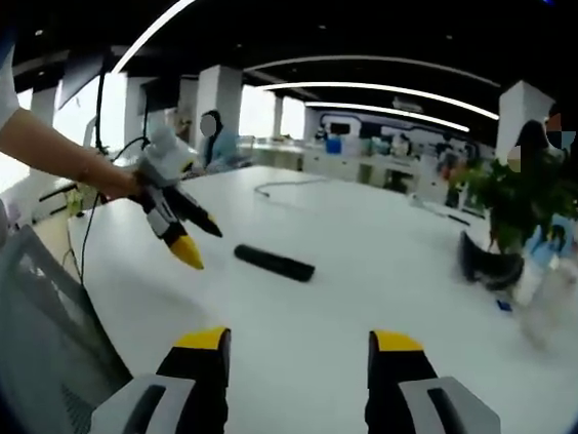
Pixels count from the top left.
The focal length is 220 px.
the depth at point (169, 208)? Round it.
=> 0.3 metres
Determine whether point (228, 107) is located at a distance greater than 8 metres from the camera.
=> no
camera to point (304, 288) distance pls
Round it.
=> 0.3 metres
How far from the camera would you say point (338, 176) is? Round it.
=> 2.6 metres
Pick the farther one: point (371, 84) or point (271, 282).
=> point (371, 84)
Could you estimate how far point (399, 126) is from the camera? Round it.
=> 4.6 metres
